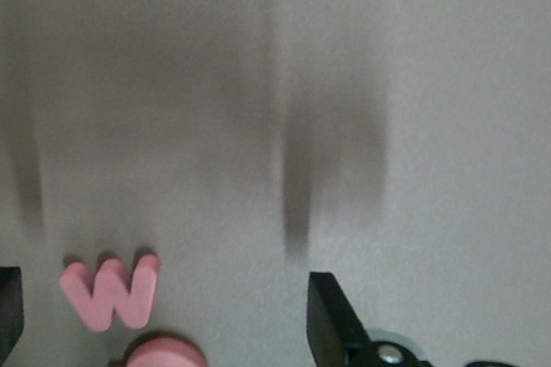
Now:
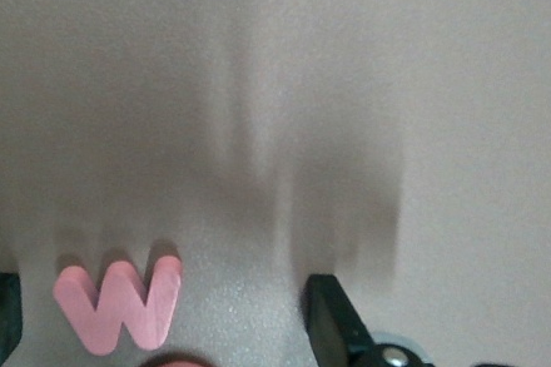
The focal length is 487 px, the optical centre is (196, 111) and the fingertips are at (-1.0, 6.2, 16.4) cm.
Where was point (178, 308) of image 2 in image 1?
[160, 296]
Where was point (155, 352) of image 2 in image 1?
[144, 330]
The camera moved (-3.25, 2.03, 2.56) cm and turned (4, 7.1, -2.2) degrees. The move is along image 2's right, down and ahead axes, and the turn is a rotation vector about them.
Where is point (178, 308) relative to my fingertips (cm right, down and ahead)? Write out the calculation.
In image 1: (160, 296)
Lens distortion: small
Without the rotation = (160, 296) rotated by (-4, -7.1, 2.2) degrees = (88, 337)
Shift in x = 88 - 178 = -90 px
Pixels from centre = 88 - 196 = -108 px
Depth = (focal length * move right - pixels from centre * move ahead) / shift = (487 * (-3.25) - (-108) * 2.56) / (-90) = (-1582.75 - (-276.48)) / (-90) = -1306.27 / (-90) = 14.5 cm
Right of the camera = (x - centre x) * depth / focal length = (178 - 196) * 14.5 / 487 = -0.5 cm
Down from the camera = (y - centre y) * depth / focal length = (308 - 111) * 14.5 / 487 = 5.9 cm
Offset = (right, down, depth) - fingertips = (-0.5, 5.9, 14.5) - (-1.0, 6.2, 16.4) = (0.5, -0.3, -1.9) cm
Between the fingers? yes
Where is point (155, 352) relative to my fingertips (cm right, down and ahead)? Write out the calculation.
In image 1: (144, 330)
Lens distortion: small
Without the rotation = (144, 330) rotated by (-4, -7.1, 2.2) degrees = (69, 374)
Shift in x = 69 - 155 = -86 px
Pixels from centre = 69 - 196 = -127 px
Depth = (focal length * move right - pixels from centre * move ahead) / shift = (487 * (-3.25) - (-127) * 2.56) / (-86) = (-1582.75 - (-325.12)) / (-86) = -1257.63 / (-86) = 14.6 cm
Right of the camera = (x - centre x) * depth / focal length = (155 - 196) * 14.6 / 487 = -1.2 cm
Down from the camera = (y - centre y) * depth / focal length = (352 - 111) * 14.6 / 487 = 7.2 cm
Offset = (right, down, depth) - fingertips = (-1.2, 7.2, 14.6) - (-1.0, 6.2, 16.4) = (-0.2, 1.0, -1.8) cm
Between the fingers? yes
